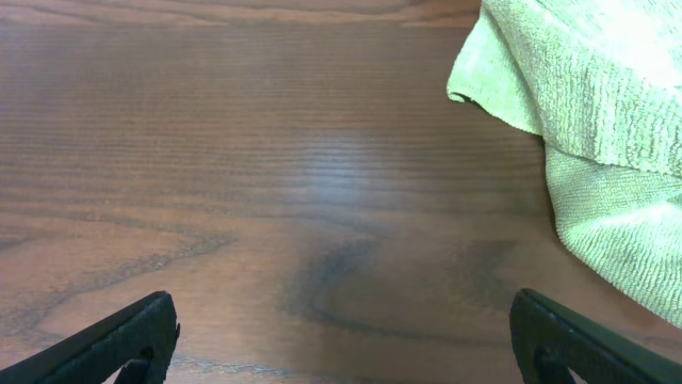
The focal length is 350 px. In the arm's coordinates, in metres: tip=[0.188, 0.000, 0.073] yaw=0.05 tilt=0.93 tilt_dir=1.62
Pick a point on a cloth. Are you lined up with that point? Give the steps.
Cloth: at (567, 67)
Going straight down, the gripper lands at: (337, 344)
Gap right in the picture: about 0.118 m
Gap up in the picture: about 0.127 m
Picture right, in the arm's axes = (cos(yaw), sin(yaw)) = (cos(0.05), sin(0.05)) = (0.999, 0.050)
Picture up, in the arm's axes = (-sin(yaw), cos(yaw)) = (-0.050, 0.999)
Move = gap right * picture right + gap up * picture up = 0.118 * (0.999, 0.050) + 0.127 * (-0.050, 0.999) = (0.112, 0.133) m
Target = tip + move = (0.188, 0.000) + (0.112, 0.133) = (0.300, 0.133) m
Distance to move = sqrt(0.112^2 + 0.133^2) = 0.174 m
Lined up (within 0.02 m)? 0.174 >= 0.02, so no
